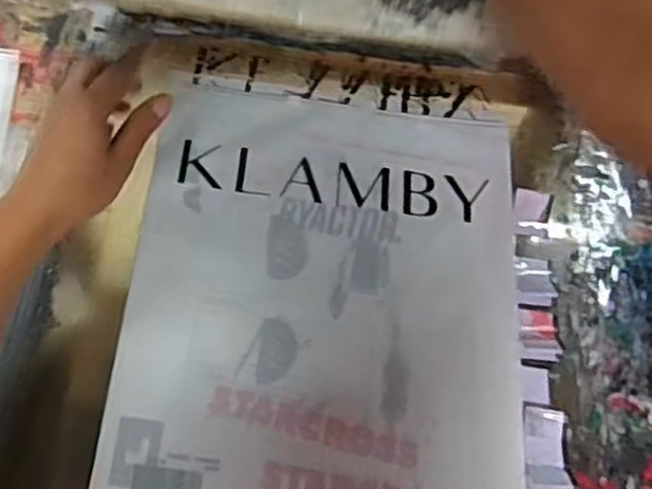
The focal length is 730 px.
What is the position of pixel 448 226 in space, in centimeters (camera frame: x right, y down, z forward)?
(9.6, -1.5, 62.6)

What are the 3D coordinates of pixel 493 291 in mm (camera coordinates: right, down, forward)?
(127, 36, 607)

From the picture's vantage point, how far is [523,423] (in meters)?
0.564

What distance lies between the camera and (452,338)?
0.585 metres

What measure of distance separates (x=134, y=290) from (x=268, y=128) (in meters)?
0.186

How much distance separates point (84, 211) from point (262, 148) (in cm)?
18.9

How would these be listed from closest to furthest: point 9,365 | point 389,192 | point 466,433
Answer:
point 9,365, point 466,433, point 389,192

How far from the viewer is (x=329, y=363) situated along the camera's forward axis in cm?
55.3

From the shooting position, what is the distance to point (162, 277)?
0.554 meters

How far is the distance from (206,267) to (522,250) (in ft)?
0.843

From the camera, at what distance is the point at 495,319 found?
1.956 feet

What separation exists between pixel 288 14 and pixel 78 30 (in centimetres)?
55.8

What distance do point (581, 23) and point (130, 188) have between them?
496mm

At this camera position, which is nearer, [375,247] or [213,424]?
[213,424]

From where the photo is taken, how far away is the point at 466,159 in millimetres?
654

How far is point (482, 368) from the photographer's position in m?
0.578

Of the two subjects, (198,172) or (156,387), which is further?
(198,172)

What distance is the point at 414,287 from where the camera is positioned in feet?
1.960

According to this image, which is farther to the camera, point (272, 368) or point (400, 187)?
point (400, 187)

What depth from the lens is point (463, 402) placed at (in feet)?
1.855

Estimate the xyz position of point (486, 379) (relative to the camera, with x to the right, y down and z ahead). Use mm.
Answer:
(114, 100, 575)

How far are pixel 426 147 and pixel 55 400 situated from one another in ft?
1.220

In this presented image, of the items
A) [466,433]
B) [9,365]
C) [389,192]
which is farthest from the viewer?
[389,192]
